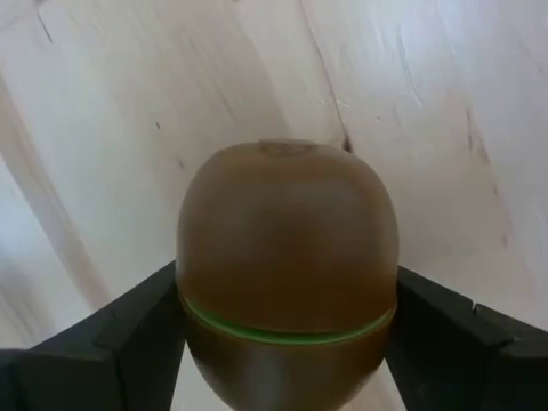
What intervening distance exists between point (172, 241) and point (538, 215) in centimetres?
10.6

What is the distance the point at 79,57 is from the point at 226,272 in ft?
0.263

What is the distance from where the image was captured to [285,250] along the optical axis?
70mm

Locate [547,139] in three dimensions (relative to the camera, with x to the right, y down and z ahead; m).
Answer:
(0.073, -0.017, 0.105)

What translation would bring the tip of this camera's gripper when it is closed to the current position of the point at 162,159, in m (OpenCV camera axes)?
(-0.035, -0.033, 0.000)

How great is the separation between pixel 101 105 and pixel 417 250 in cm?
10.3

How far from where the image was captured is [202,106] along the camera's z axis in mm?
106

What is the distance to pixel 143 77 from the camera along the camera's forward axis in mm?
105

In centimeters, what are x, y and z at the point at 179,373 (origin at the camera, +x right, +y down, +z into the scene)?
(-3.3, 5.9, 12.7)

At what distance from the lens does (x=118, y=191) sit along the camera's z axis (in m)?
0.113

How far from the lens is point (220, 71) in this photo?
0.340 feet

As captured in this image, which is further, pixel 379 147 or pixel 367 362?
pixel 379 147

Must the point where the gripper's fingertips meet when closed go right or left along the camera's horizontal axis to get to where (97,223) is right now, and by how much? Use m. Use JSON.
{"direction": "left", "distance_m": 0.058}

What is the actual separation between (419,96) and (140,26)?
0.259ft

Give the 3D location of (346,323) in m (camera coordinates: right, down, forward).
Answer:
(0.014, 0.023, 0.073)

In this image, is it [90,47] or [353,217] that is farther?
[90,47]

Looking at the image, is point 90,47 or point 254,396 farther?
point 90,47

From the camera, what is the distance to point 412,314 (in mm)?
82

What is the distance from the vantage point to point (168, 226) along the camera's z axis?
11.5 centimetres

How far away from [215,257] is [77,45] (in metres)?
0.079

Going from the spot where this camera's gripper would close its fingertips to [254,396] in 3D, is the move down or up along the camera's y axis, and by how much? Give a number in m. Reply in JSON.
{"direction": "down", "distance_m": 0.021}

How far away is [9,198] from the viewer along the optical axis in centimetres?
11.5

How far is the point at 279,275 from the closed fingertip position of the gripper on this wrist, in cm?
3.9

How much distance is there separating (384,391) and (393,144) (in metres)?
0.081

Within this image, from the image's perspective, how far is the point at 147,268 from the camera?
11.9 cm
